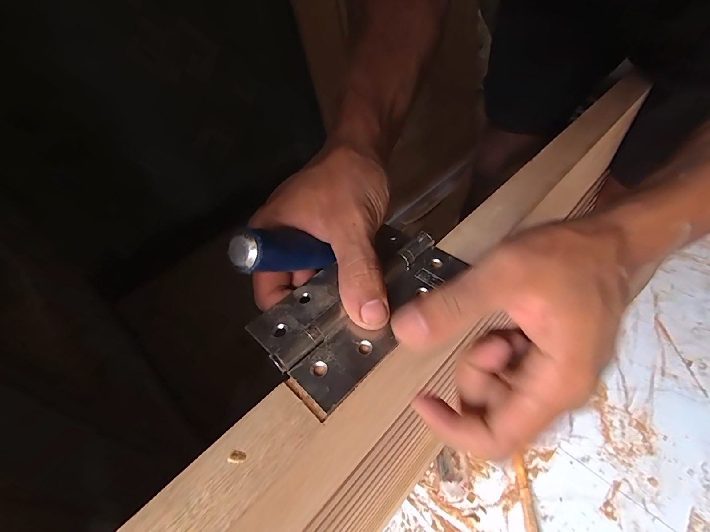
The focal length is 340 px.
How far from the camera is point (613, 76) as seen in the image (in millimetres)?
417

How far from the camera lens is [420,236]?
226 millimetres

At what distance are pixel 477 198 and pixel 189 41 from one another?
0.780 meters

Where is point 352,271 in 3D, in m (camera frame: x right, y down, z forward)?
(-0.002, 0.003, 0.184)

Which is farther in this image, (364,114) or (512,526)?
(512,526)

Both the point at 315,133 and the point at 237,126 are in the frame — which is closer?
the point at 237,126

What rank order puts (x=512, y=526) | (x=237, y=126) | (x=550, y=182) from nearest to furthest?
(x=550, y=182) < (x=512, y=526) < (x=237, y=126)

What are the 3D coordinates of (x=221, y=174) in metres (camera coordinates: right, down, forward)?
(-0.431, -0.297, 1.100)

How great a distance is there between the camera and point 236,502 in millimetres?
138

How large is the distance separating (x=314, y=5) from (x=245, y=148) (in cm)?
49.3

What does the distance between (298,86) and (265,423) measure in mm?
1256

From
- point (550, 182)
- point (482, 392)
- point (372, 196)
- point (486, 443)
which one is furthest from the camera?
point (550, 182)

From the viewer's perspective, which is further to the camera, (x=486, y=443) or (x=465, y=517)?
(x=465, y=517)

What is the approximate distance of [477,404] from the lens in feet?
0.587

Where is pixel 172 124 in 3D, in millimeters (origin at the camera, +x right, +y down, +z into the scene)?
(-467, -362, 871)

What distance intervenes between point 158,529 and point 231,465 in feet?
0.105

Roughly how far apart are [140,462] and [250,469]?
73.5cm

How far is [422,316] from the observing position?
0.167 m

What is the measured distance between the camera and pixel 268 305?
0.694 feet

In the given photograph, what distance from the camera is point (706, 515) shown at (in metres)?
0.597

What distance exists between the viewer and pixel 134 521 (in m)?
0.135

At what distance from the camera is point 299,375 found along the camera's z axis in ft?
0.573

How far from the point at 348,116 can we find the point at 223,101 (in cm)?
92.2
